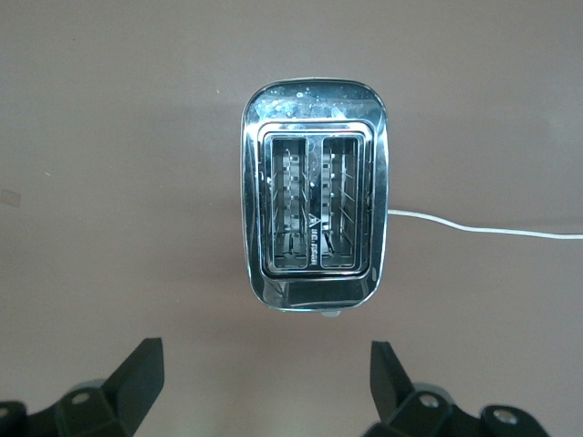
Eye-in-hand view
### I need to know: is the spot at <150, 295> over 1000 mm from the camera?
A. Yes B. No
B

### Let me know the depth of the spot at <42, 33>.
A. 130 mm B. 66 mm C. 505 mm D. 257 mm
C

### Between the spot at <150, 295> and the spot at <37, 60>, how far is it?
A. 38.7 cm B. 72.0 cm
A

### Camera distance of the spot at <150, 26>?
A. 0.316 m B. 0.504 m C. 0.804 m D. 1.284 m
B

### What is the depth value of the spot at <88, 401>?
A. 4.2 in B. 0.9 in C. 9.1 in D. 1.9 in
A

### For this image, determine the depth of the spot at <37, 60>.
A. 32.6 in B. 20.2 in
B

